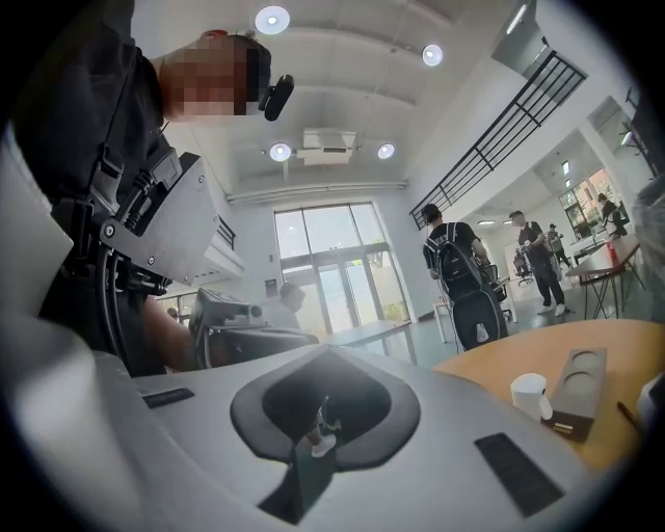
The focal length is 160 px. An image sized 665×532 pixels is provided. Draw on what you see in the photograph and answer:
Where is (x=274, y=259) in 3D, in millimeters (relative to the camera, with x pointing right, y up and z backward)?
(-1864, 184, -4940)

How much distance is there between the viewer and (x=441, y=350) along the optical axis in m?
2.40

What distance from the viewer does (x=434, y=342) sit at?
113.99 inches

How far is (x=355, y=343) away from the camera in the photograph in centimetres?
169.2

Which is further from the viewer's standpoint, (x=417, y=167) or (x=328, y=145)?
(x=417, y=167)

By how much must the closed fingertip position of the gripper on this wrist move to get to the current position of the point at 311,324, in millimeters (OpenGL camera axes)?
(-657, -1882, -4730)

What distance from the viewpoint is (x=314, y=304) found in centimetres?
505.4

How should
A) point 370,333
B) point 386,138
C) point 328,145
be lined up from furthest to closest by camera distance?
point 386,138
point 328,145
point 370,333

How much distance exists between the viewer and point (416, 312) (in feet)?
16.78

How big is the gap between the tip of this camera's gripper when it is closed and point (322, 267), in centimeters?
534.1

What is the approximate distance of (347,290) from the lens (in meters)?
5.36

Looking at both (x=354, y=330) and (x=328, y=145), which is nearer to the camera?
(x=354, y=330)

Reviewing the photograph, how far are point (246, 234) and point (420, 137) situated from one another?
729.8 cm

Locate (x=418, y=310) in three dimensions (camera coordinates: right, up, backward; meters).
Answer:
(3.140, -1.648, -5.142)

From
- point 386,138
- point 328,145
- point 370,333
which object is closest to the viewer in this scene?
point 370,333

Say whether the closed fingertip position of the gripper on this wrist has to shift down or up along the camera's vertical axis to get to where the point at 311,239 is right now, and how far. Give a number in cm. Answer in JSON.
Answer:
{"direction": "up", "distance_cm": 98.3}

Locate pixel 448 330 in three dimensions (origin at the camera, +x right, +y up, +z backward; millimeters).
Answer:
(2894, -1643, -3184)

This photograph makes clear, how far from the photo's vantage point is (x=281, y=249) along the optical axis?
532.3 cm

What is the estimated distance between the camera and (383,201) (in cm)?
627.1

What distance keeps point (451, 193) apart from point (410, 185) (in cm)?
207.6

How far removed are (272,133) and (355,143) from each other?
3103 mm

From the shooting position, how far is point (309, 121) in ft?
13.14

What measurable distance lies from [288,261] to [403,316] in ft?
15.24

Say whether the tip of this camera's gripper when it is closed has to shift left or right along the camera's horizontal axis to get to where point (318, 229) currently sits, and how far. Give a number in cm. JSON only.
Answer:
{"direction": "left", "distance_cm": 49.8}

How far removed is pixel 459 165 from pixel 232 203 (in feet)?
24.98

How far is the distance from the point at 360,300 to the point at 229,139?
7.00 metres
